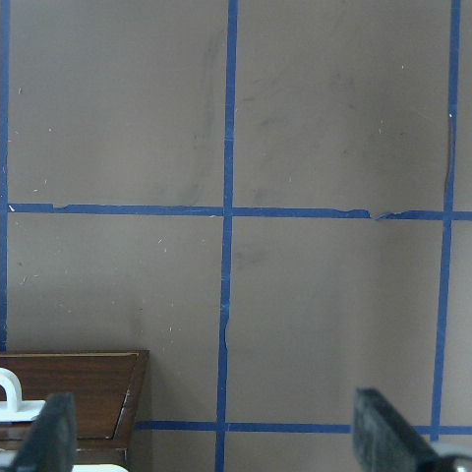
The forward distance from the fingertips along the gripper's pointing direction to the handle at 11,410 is 7 inches.
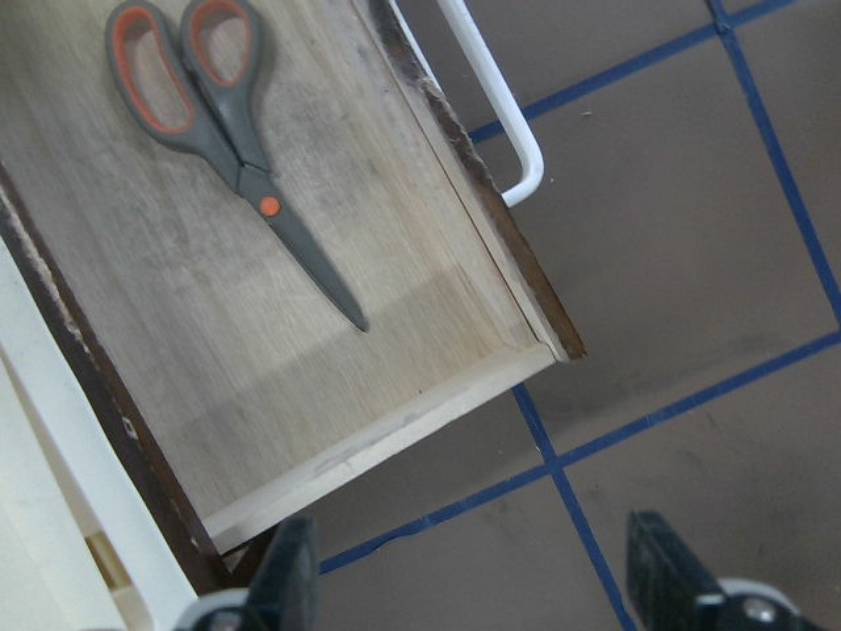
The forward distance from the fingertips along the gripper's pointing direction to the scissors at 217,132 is 6 inches.
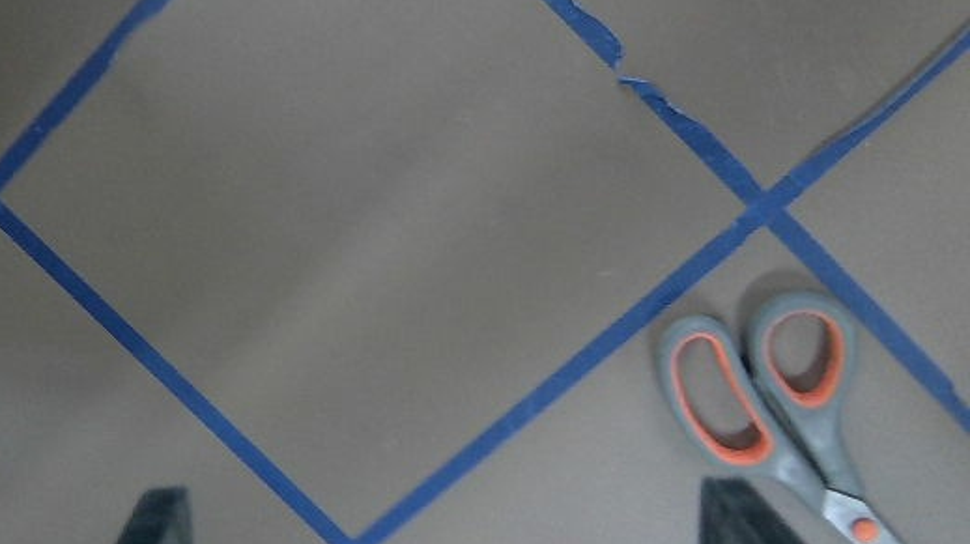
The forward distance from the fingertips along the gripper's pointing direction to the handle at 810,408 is 7 inches.
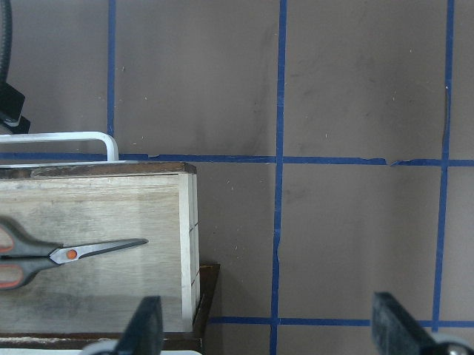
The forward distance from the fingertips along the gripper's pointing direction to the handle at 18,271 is 8 inches.
